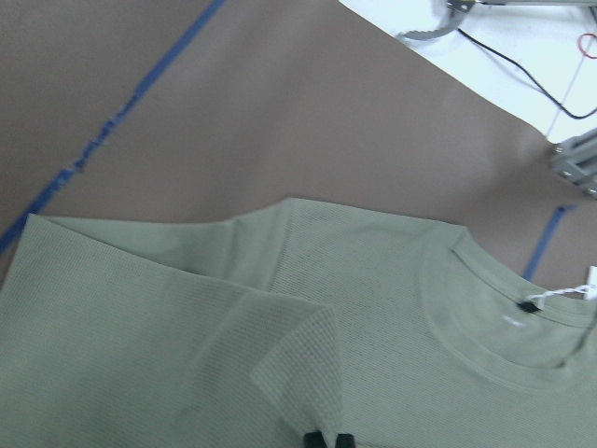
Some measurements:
Give the depth of point column 543, row 315 relative to the camera. Give it in cm. Format: JSON
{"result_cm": 40.6}
Give the depth of point column 579, row 198 relative to the camera. Give it in cm. Format: JSON
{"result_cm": 44.1}
Give the depth of point column 567, row 324 relative to the camera. Give it in cm. Format: JSON
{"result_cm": 40.8}
Give the depth of point column 432, row 273 relative to the camera. Give it in cm. Format: JSON
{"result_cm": 39.3}
Give the depth of point column 398, row 193 relative to the camera. Give it in cm. Format: JSON
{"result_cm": 40.4}
Give the depth of point column 436, row 371 relative to the camera. Give it in cm. Format: JSON
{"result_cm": 37.4}
